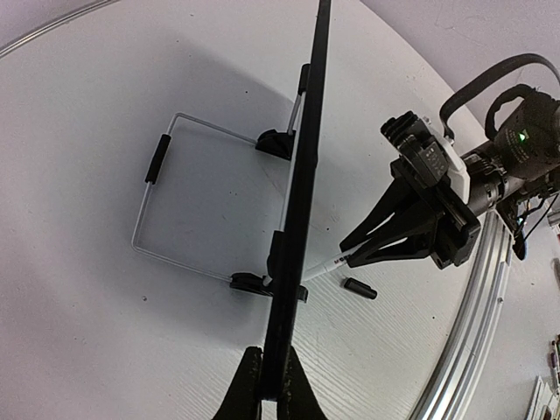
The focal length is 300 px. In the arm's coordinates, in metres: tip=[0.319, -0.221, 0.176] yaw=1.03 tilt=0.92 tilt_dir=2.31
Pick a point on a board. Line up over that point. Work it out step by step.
Board: pixel (302, 201)
Where the gripper would land: (203, 338)
Offset right in the picture ≈ -0.007 m (measured parallel to the ground, though from here the point appears right of the landing spot)
Offset up in the picture ≈ 0.040 m
Picture right, in the arm's axes = (cos(yaw), sin(yaw)) = (cos(1.03), sin(1.03)) = (0.515, 0.857)
Picture up, in the arm's axes = (-sin(yaw), cos(yaw)) = (-0.857, 0.515)
Move = offset right · picture right + offset up · picture up = -0.007 · (0.515, 0.857) + 0.040 · (-0.857, 0.515) = (-0.038, 0.015) m
Goal = tip + move = (0.319, -0.221) + (-0.038, 0.015) = (0.281, -0.206) m
Length of the move = √((-0.038)² + 0.015²) = 0.041 m
Lined up to begin with (within 0.02 m)? 0.041 ≥ 0.02, so no
